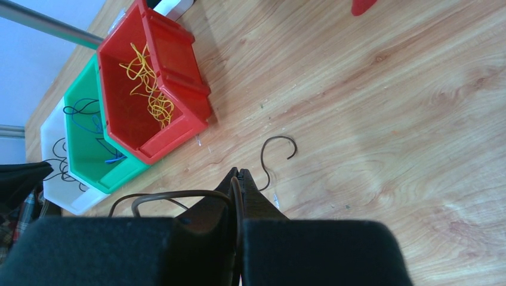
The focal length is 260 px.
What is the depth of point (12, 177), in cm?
36.9
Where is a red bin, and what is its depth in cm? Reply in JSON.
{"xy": [144, 20], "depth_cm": 29.9}
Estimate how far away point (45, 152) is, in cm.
47.1
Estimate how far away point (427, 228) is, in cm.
18.9
